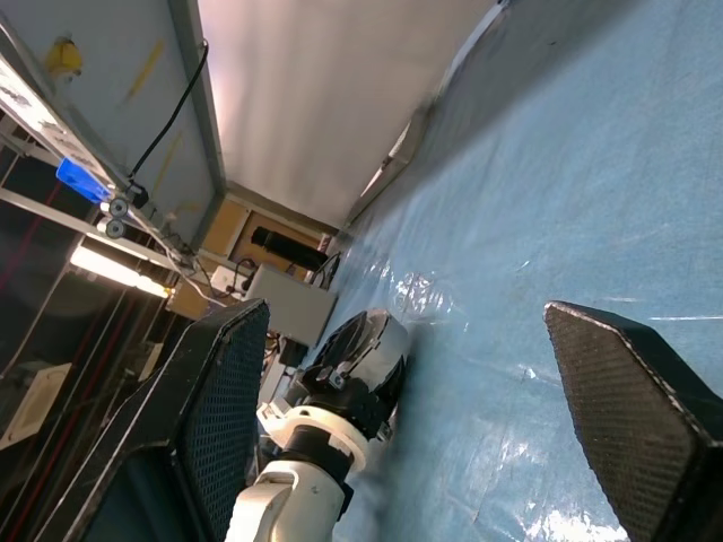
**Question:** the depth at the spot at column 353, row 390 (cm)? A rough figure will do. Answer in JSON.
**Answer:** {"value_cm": 31}

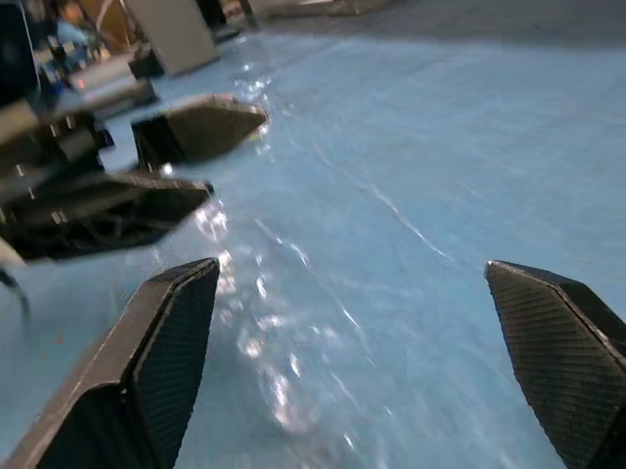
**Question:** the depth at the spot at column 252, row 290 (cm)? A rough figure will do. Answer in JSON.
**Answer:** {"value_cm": 21}

